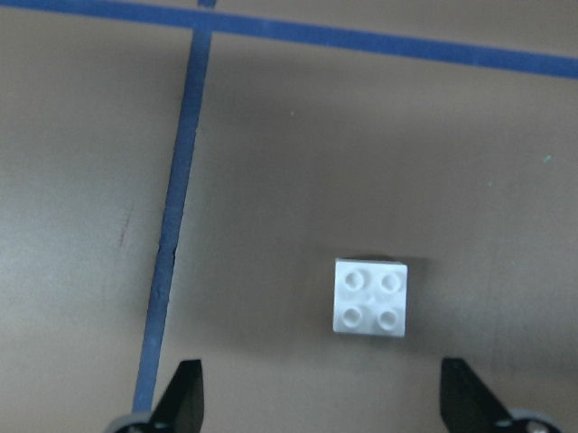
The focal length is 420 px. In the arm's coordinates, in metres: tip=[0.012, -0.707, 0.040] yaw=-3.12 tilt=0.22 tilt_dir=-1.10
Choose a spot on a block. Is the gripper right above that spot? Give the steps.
Block: pixel (370, 288)
Going straight down, the gripper lands at: (325, 342)
Gap right in the picture ~ 0.021 m
Gap up in the picture ~ 0.028 m
Picture right, in the arm's axes = (cos(yaw), sin(yaw)) = (cos(-3.12), sin(-3.12)) = (-1.000, -0.022)
Picture up, in the arm's axes = (-sin(yaw), cos(yaw)) = (0.022, -1.000)
Move = gap right * picture right + gap up * picture up = 0.021 * (-1.000, -0.022) + 0.028 * (0.022, -1.000) = (-0.020, -0.028) m
Goal = tip + move = (0.012, -0.707) + (-0.020, -0.028) = (-0.008, -0.735) m
Length of the move = sqrt((-0.020)**2 + (-0.028)**2) = 0.034 m
Lined up (within 0.02 m)? 0.034 >= 0.02, so no
